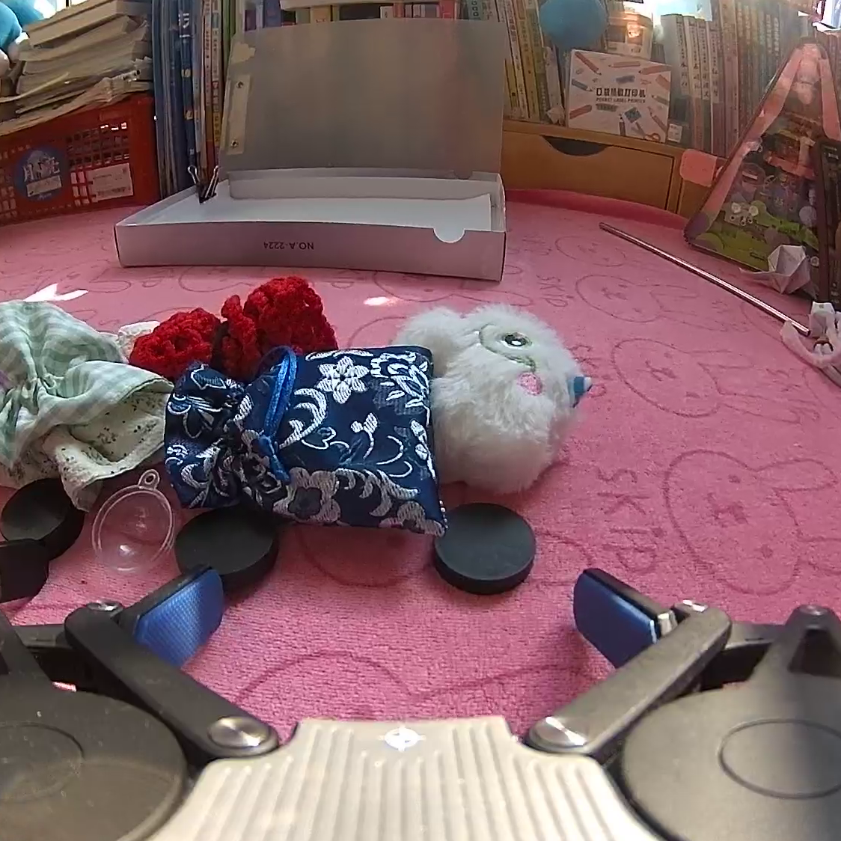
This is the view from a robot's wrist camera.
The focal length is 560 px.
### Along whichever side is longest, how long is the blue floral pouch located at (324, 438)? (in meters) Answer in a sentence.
At its longest, the blue floral pouch located at (324, 438) measures roughly 0.087 meters.

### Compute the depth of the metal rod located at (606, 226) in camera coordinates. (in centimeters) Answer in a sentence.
In camera coordinates, the metal rod located at (606, 226) has a depth of 49.3 centimeters.

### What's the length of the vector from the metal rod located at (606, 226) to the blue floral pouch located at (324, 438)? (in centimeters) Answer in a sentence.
The metal rod located at (606, 226) and the blue floral pouch located at (324, 438) are 44.4 centimeters apart.

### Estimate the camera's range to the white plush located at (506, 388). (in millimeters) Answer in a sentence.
Measured from the camera, the white plush located at (506, 388) is 185 millimeters away.

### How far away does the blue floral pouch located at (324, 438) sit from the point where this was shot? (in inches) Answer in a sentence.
The z-distance from the camera to the blue floral pouch located at (324, 438) is 6.7 inches.

